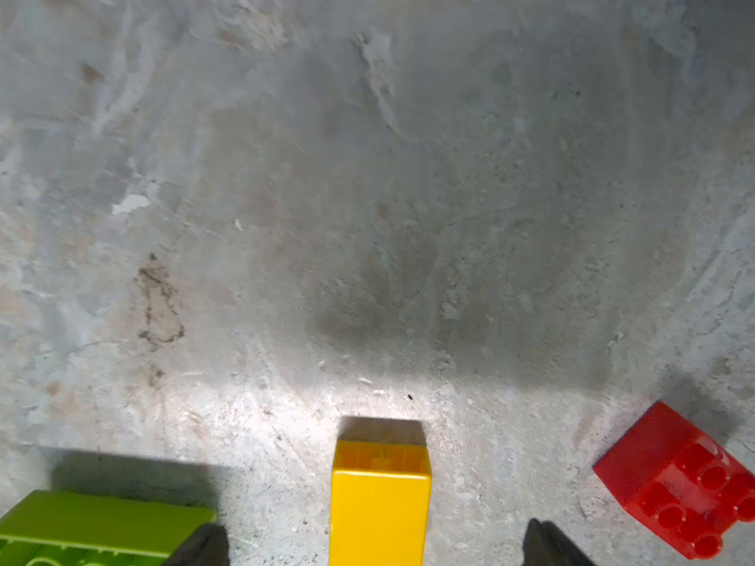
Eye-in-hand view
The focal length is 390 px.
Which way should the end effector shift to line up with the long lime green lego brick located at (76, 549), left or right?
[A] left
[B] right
A
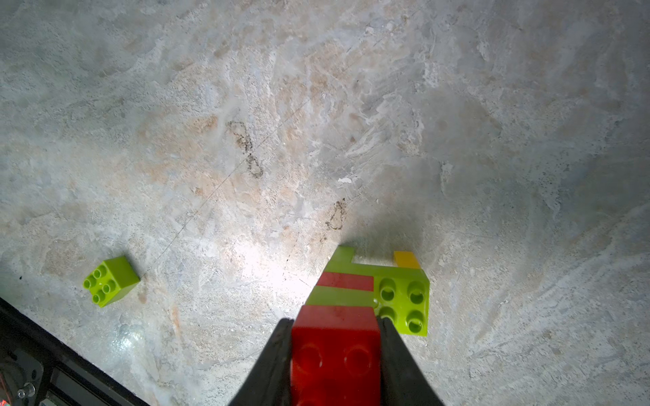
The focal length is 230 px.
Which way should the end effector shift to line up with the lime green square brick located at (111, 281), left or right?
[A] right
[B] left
B
